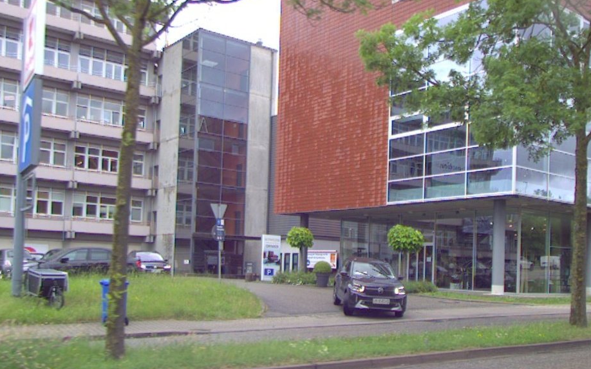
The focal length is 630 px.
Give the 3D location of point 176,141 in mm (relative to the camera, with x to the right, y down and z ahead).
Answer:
(-10848, -3673, 57969)

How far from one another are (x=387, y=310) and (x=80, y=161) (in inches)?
2080

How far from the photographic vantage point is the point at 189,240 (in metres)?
54.4

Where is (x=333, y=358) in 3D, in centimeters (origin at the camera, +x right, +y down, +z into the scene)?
(56, 244, 911)

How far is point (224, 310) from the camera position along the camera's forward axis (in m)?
17.5

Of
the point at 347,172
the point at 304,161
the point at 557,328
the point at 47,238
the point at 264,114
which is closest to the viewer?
the point at 557,328

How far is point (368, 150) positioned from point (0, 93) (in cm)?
3593

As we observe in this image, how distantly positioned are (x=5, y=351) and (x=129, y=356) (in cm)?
155

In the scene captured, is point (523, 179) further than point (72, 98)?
No

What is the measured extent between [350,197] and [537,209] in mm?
10187

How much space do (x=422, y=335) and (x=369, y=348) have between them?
1015 millimetres

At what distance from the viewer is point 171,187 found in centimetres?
5796

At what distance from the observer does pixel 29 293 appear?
17132 millimetres

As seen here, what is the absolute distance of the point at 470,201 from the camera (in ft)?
103

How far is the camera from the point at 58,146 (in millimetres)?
56536

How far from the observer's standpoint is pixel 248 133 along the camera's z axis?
59.2 meters

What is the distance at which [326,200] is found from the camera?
3537cm

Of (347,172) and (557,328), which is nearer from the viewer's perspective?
(557,328)

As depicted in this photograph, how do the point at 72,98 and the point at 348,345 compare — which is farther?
the point at 72,98

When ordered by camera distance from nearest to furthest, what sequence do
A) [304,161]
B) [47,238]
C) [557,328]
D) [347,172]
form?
[557,328]
[347,172]
[304,161]
[47,238]

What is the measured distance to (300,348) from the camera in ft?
30.6

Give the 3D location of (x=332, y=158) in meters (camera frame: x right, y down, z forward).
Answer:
(2.02, -1.35, 35.23)

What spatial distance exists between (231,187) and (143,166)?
30.3 feet
